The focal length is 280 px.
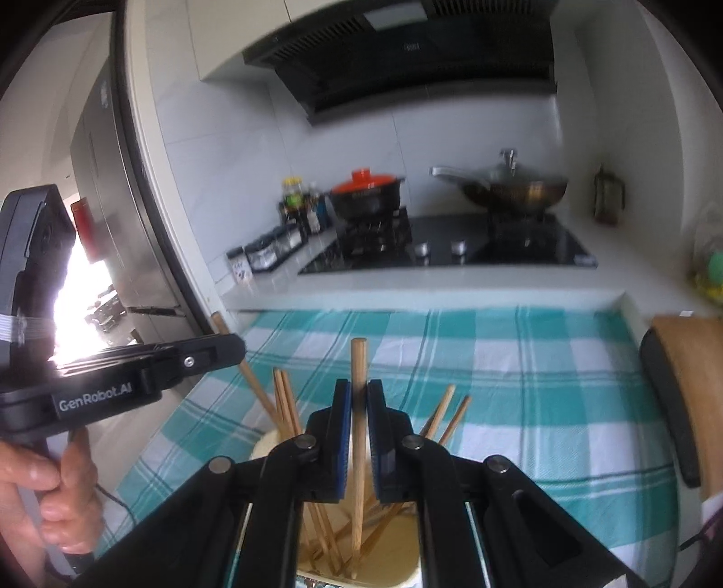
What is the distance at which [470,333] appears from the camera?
0.462 m

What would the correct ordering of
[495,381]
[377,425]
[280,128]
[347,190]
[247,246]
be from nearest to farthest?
[377,425] < [495,381] < [347,190] < [247,246] < [280,128]

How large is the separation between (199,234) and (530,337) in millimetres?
846

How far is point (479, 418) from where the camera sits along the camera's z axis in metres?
0.322

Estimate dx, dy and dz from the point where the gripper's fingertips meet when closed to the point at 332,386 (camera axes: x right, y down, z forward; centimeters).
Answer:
(-4.1, 8.4, 31.4)

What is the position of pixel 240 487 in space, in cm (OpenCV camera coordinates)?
(-3.5, 5.2, 6.6)

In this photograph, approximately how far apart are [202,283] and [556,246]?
94.6 cm

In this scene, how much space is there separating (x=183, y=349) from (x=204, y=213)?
2.458ft

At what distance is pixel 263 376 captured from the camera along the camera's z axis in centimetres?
50.2

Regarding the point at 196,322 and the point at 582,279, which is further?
the point at 196,322

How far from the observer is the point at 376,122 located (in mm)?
839

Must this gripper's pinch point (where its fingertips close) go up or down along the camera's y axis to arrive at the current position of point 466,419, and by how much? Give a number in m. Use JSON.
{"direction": "down", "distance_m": 0.104}

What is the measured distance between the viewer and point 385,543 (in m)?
0.216

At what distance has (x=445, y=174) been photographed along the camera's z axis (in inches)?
16.09

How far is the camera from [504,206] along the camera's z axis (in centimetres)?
53.9

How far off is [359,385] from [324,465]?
1.90 inches

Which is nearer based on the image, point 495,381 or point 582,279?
point 495,381

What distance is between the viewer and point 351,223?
2.596 ft

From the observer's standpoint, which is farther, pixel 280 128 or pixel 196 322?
pixel 280 128

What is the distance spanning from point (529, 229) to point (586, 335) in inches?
12.80

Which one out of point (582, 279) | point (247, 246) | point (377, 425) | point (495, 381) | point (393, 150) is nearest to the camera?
point (377, 425)

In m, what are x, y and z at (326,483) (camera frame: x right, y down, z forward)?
(-0.009, 0.049, 0.068)

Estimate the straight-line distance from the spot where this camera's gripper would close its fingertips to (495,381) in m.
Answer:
0.313

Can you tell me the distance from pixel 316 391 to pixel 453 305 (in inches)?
11.73

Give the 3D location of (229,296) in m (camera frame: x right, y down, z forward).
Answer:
(-0.381, -0.051, 0.767)

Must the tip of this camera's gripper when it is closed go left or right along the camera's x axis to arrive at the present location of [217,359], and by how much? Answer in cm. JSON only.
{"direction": "left", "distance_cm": 7.6}

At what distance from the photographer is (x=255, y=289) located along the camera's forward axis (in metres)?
0.745
